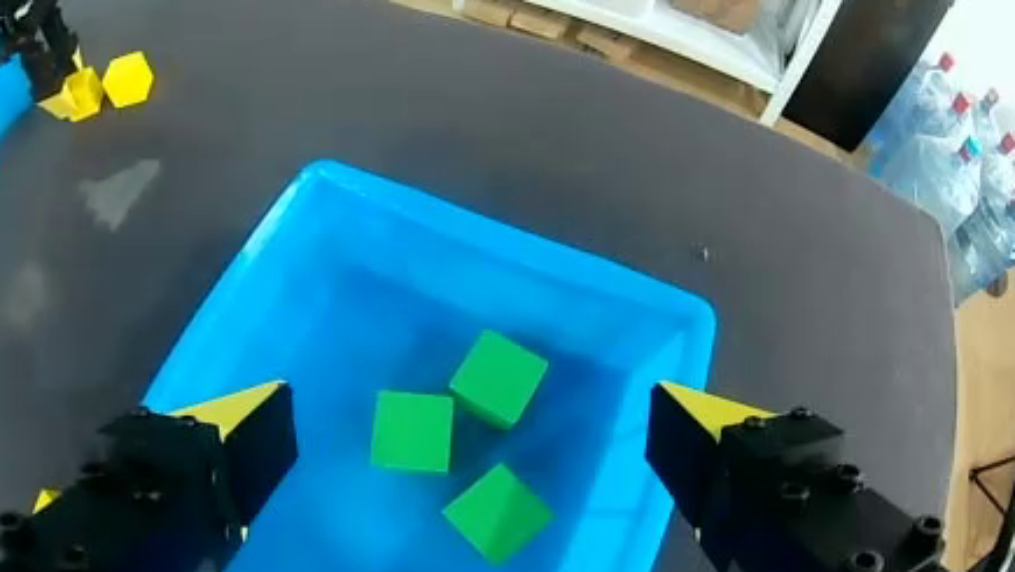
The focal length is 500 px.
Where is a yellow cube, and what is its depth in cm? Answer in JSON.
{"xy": [129, 75], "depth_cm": 29.8}
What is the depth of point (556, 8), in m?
1.444
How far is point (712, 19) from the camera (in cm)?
136.4
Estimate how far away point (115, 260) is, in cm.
23.8
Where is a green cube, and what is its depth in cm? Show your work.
Location: (498, 379)
Edge pixels: (465, 360), (529, 399)
Span in the image = sqrt((529 - 465)^2 + (399 - 360)^2) = 75 px
True span: about 2.9 cm
Depth = focal length * true span / span in the image = 500 * 2.9 / 75 = 19.3 cm
